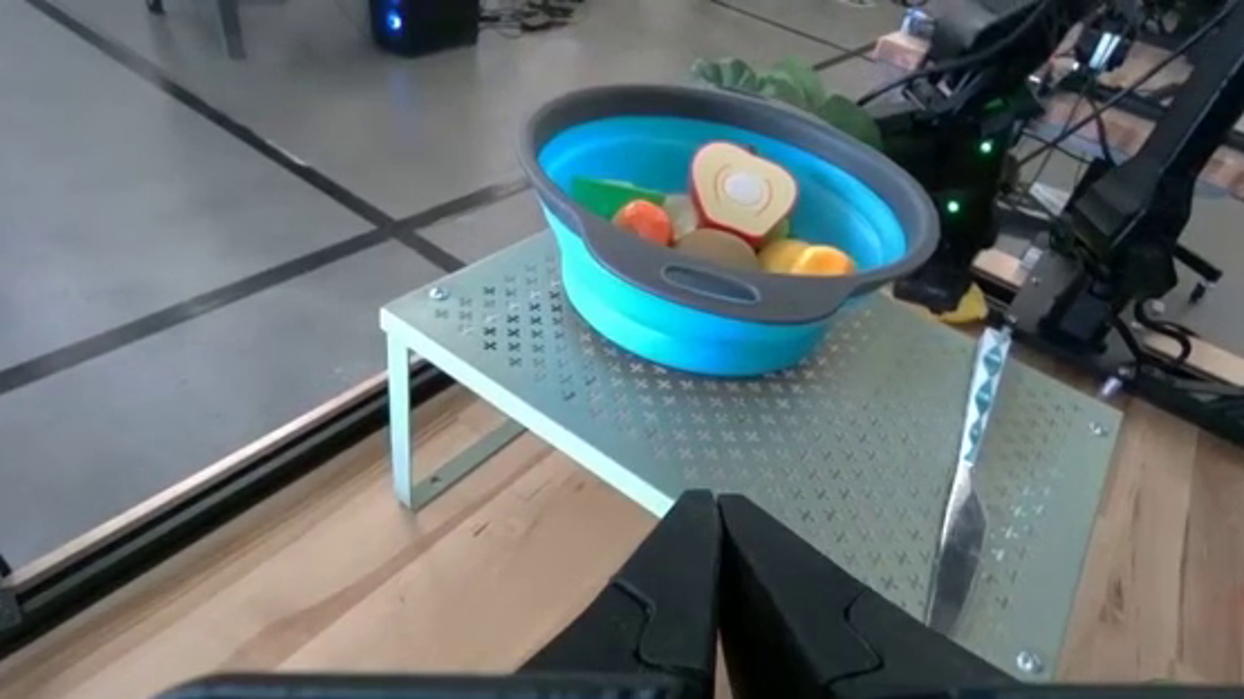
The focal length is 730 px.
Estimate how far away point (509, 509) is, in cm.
46.0
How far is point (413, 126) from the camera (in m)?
2.786
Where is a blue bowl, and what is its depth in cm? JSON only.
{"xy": [581, 137], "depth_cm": 37.3}
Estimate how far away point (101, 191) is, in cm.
211.2
